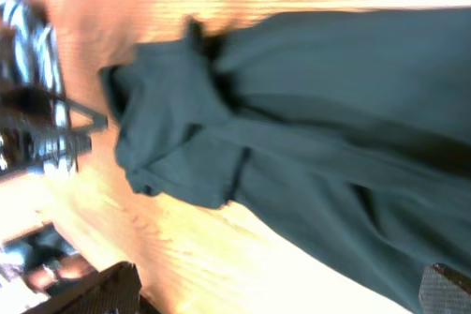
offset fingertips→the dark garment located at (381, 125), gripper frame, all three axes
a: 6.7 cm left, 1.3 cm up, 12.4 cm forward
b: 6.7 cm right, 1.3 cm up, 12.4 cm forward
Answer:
b
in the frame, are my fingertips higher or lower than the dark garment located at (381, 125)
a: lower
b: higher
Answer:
a
